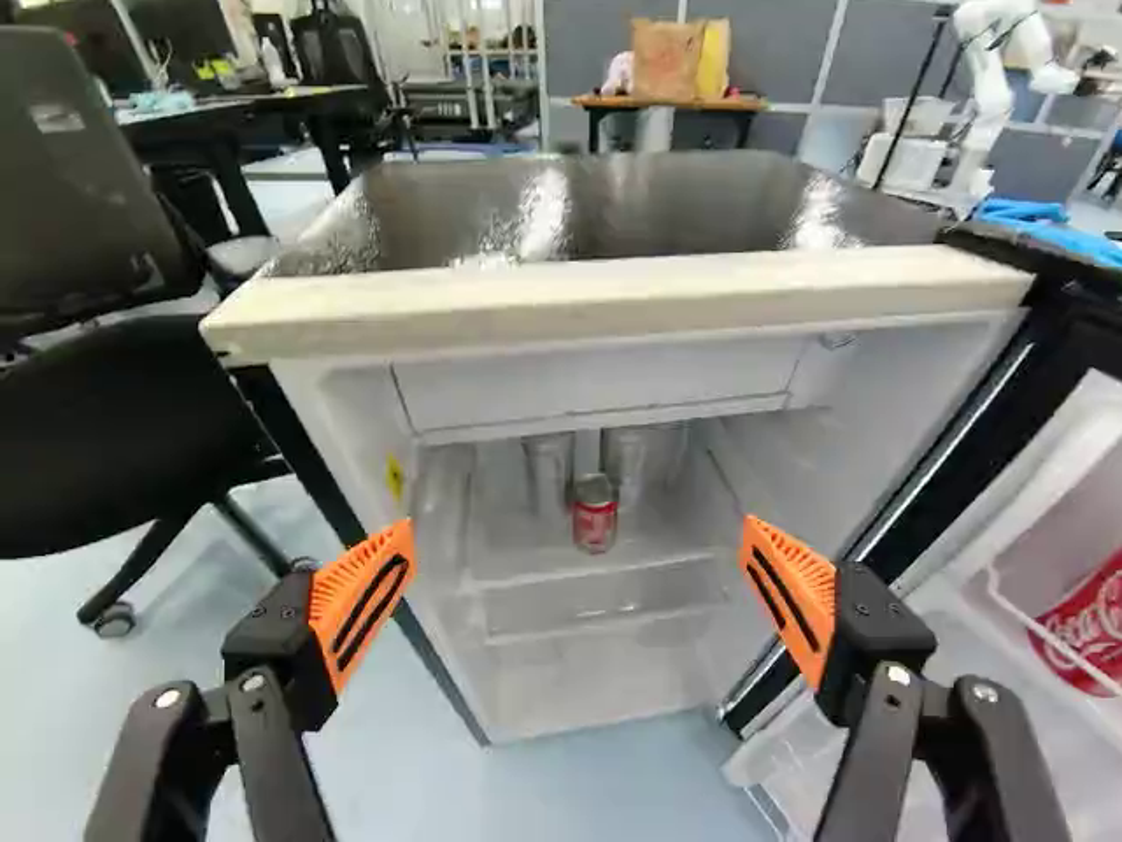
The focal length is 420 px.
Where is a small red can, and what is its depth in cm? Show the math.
Position in the image: (593, 495)
Endpoints: (595, 474), (595, 553)
Apparent span = 553 - 474 = 79 px
Real span ≈ 9.9 cm
Distance = focal length * real span / apparent span = 420 * 9.9 / 79 = 52.6 cm
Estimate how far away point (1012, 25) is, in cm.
152.4
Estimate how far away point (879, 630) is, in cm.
11.3
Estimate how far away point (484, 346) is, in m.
0.20
